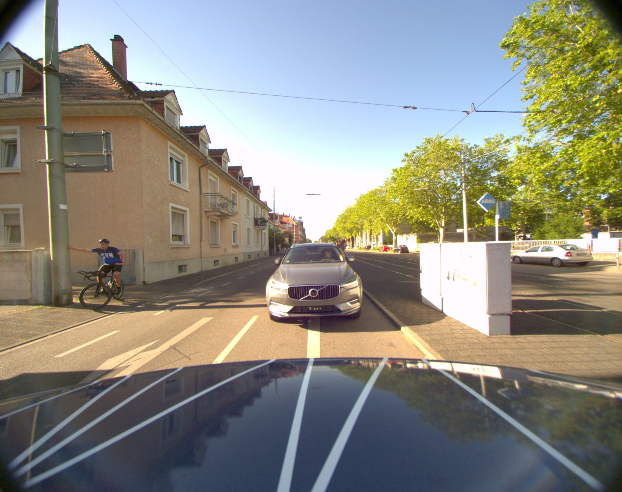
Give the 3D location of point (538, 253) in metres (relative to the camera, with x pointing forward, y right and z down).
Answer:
(14.96, 15.49, 0.34)

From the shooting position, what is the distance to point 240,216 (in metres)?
21.7

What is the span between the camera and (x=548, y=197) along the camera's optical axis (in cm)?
4323

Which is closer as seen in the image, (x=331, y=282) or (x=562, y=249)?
(x=331, y=282)

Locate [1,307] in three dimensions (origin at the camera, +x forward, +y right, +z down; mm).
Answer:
(5804, -8250, 1555)

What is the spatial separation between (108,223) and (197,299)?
5.73 meters

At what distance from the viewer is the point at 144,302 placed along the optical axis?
7150 millimetres

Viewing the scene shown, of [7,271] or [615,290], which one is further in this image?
[615,290]

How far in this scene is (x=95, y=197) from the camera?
30.1 ft

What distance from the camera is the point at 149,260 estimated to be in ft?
31.6

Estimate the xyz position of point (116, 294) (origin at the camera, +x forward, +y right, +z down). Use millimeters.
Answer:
(6594, -5893, 1373)

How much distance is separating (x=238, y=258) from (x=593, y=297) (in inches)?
823

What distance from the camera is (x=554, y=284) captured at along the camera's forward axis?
769 cm

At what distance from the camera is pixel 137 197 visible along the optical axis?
361 inches

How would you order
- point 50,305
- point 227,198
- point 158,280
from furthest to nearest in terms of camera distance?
point 227,198 → point 158,280 → point 50,305

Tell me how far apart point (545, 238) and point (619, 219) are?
1422 inches

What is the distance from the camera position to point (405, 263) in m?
16.4

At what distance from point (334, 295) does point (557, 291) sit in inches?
302

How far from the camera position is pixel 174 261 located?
11.3m

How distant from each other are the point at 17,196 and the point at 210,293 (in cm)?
937

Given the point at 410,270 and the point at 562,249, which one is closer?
the point at 410,270

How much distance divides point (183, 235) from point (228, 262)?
615 cm

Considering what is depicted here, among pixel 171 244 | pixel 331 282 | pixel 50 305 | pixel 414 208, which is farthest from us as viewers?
pixel 414 208
